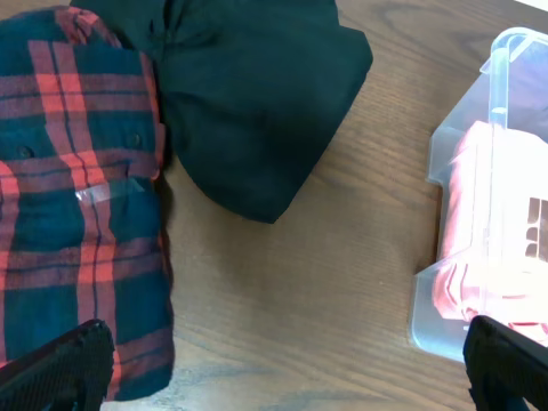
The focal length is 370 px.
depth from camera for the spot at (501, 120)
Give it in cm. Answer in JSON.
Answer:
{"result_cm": 26.2}
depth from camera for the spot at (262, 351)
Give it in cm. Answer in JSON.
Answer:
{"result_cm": 31.9}
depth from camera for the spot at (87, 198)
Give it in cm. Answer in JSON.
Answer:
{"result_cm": 28.9}
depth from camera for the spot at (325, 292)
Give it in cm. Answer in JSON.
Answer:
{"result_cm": 34.2}
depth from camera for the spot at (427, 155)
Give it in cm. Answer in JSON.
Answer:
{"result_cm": 40.5}
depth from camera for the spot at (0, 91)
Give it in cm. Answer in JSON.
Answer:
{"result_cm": 26.1}
